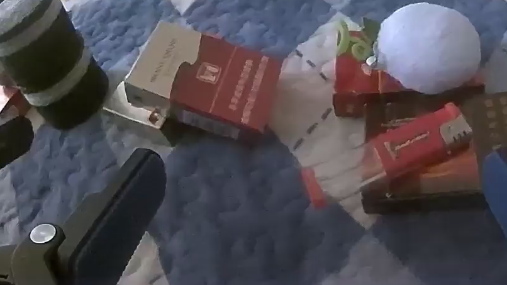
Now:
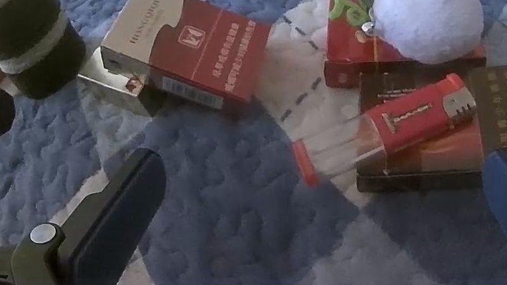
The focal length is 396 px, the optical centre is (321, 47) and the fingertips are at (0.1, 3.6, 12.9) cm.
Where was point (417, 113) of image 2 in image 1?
[417, 141]
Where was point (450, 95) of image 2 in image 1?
[447, 123]
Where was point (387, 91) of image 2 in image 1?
[390, 121]
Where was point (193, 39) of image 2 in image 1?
[210, 75]
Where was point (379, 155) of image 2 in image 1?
[382, 180]
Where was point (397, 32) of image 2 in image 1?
[398, 65]
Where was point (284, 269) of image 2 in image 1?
out of view
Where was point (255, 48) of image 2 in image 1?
[268, 83]
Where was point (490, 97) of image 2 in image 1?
[486, 123]
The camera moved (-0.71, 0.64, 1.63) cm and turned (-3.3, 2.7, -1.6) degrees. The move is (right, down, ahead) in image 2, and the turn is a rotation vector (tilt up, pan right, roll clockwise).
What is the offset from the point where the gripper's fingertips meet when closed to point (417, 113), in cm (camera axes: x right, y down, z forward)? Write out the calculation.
Match in image 1: (417, 141)
Lens distortion: small
With the camera's turn undone = (417, 141) rotated by (3.3, -2.7, 1.6) degrees = (394, 119)
Disparity in x = 394 - 417 = -23 px
Pixels from centre = 394 - 321 = 73 px
Depth = (focal length * move right - pixels from centre * move ahead) / disparity = (396 * (-0.71) - 73 * 1.63) / (-23) = (-281.16 - 118.99) / (-23) = -400.15 / (-23) = 17.4 cm
Right of the camera ~ 4.4 cm
Down from the camera ~ 3.0 cm
Offset = (right, down, depth) - fingertips = (4.4, 3.0, 17.4) - (0.1, 3.6, 12.9) = (4.3, -0.6, 4.5) cm
Would closing now pinch that exact spot? no
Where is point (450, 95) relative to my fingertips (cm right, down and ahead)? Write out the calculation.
Match in image 1: (447, 123)
Lens distortion: small
With the camera's turn undone = (447, 123) rotated by (3.3, -2.7, 1.6) degrees = (424, 102)
Disparity in x = 424 - 450 = -26 px
Pixels from centre = 424 - 321 = 103 px
Depth = (focal length * move right - pixels from centre * move ahead) / disparity = (396 * (-0.71) - 103 * 1.63) / (-26) = (-281.16 - 167.89) / (-26) = -449.05 / (-26) = 17.3 cm
Right of the camera ~ 5.9 cm
Down from the camera ~ 2.2 cm
Offset = (right, down, depth) - fingertips = (5.9, 2.2, 17.3) - (0.1, 3.6, 12.9) = (5.8, -1.4, 4.4) cm
Would closing now pinch that exact spot? no
